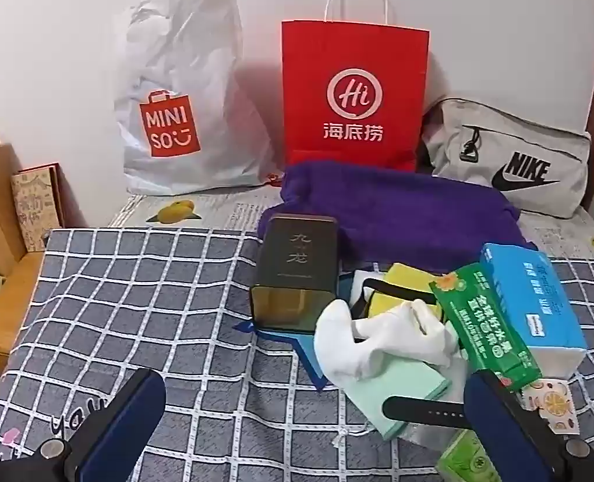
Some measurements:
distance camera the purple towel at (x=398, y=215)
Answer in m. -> Around 0.515 m.
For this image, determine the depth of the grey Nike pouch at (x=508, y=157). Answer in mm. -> 522 mm or so.
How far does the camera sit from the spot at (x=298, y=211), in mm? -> Maybe 460 mm.
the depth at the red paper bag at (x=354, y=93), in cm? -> That's 52.7 cm.
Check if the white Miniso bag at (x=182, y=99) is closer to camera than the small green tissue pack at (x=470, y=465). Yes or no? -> No.
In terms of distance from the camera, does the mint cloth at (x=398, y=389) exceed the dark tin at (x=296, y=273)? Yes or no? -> No.
